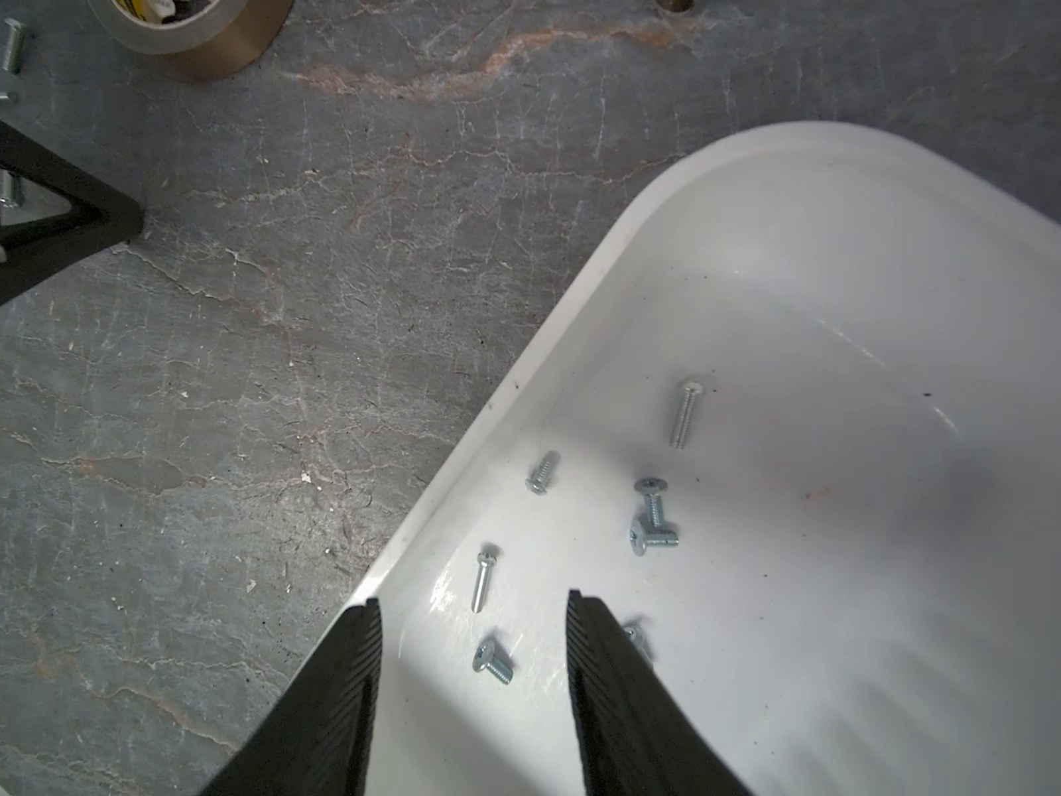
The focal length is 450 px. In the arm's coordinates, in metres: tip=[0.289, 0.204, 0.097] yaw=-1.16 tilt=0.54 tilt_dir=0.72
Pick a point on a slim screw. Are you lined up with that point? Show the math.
Slim screw: at (485, 556)
Where the gripper would land: (513, 531)
Error right in the picture ≈ -0.012 m
Error up in the picture ≈ -0.009 m
Picture right, in the arm's axes = (cos(yaw), sin(yaw)) = (cos(-1.16), sin(-1.16)) = (0.399, -0.917)
Picture up, in the arm's axes = (-sin(yaw), cos(yaw)) = (0.917, 0.399)
Move = error right × picture right + error up × picture up = -0.012 × (0.399, -0.917) + (-0.009) × (0.917, 0.399) = (-0.013, 0.007) m
Target = tip + move = (0.289, 0.204) + (-0.013, 0.007) = (0.276, 0.211) m
Length of the move = √((-0.013)² + 0.007²) = 0.015 m
Lined up (within 0.02 m)? 0.015 < 0.02, so yes
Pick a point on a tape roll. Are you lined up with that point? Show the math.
Tape roll: at (201, 48)
Where the gripper would land: (513, 531)
Error right in the picture ≈ -0.136 m
Error up in the picture ≈ 0.189 m
Picture right, in the arm's axes = (cos(yaw), sin(yaw)) = (cos(-1.16), sin(-1.16)) = (0.399, -0.917)
Picture up, in the arm's axes = (-sin(yaw), cos(yaw)) = (0.917, 0.399)
Move = error right × picture right + error up × picture up = -0.136 × (0.399, -0.917) + 0.189 × (0.917, 0.399) = (0.119, 0.200) m
Target = tip + move = (0.289, 0.204) + (0.119, 0.200) = (0.408, 0.404) m
Length of the move = √(0.119² + 0.200²) = 0.233 m
Lined up (within 0.02 m)? 0.233 ≥ 0.02, so no
